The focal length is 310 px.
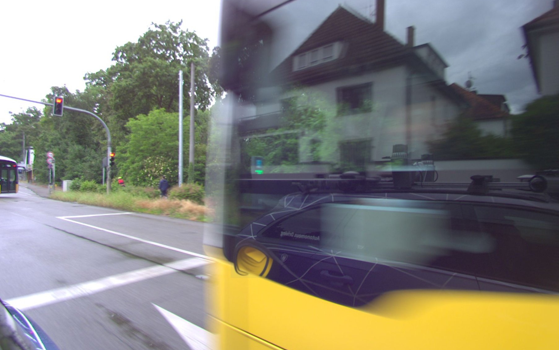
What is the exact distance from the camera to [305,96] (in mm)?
1268

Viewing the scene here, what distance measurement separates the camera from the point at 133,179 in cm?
2678

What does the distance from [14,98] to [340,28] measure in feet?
67.0

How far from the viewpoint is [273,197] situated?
56.8 feet

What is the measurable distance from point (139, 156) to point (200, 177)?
7.68m

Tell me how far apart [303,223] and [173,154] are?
23.7 metres

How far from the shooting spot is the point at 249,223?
33.4 ft

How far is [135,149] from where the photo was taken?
96.6 feet

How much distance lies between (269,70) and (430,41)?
64 cm

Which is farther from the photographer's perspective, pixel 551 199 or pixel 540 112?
pixel 551 199

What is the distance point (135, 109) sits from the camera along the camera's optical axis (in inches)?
1282

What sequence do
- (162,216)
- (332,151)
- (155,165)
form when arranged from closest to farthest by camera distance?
(162,216) < (332,151) < (155,165)

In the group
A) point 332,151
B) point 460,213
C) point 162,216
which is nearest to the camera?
point 460,213

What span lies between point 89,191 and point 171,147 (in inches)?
277

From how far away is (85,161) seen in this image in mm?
39904

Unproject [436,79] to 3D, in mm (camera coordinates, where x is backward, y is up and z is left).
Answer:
(-1276, 382, -645)

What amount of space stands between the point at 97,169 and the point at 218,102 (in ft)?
136

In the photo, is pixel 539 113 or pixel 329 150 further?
pixel 329 150

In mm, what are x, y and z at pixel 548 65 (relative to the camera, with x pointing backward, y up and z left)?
(-1019, 346, -883)

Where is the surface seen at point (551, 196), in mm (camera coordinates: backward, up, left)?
(-2584, -174, -2267)

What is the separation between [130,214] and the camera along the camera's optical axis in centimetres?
1486

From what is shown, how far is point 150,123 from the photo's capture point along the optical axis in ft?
86.6

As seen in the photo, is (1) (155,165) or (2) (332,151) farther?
(1) (155,165)
